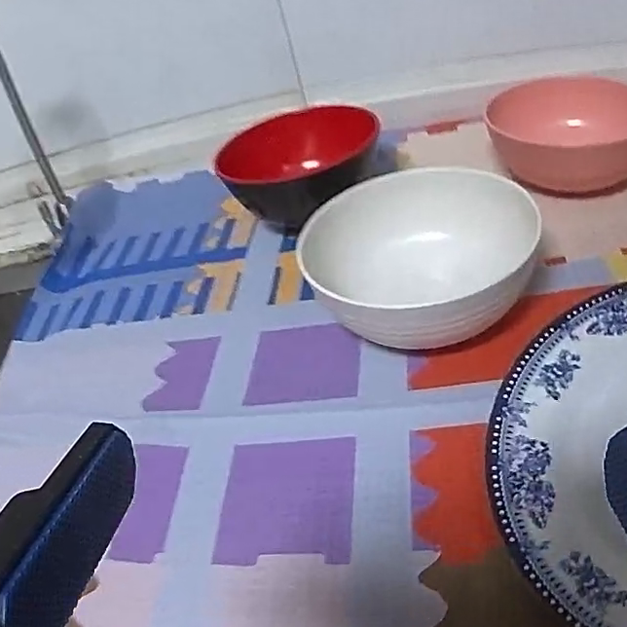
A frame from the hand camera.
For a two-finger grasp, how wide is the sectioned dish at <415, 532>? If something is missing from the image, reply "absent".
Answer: absent
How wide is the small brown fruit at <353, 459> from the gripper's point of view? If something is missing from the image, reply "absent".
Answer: absent
Give the pixel coordinates of a white bowl. If something is missing from the image, reply "absent".
Answer: <420, 267>
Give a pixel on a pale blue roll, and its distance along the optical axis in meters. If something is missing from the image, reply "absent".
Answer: absent
